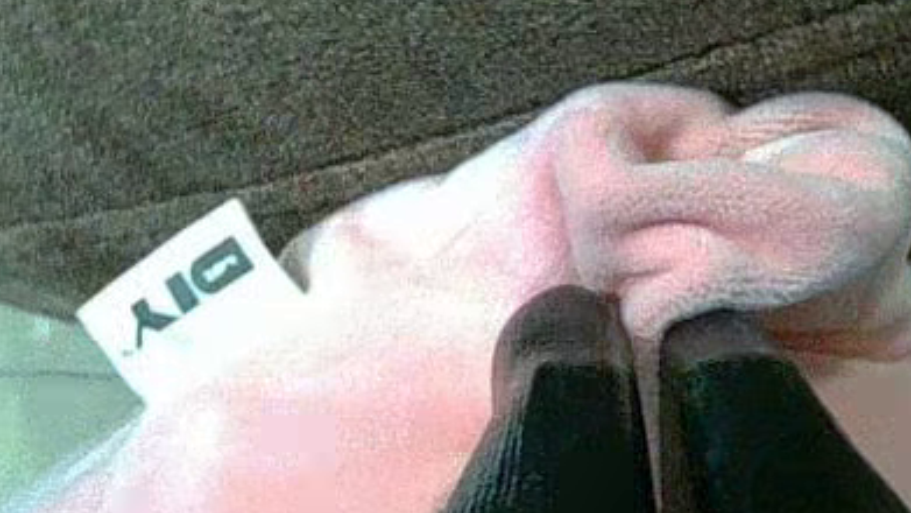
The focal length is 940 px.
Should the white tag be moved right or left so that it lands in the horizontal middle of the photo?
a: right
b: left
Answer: a
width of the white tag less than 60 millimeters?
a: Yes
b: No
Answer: a
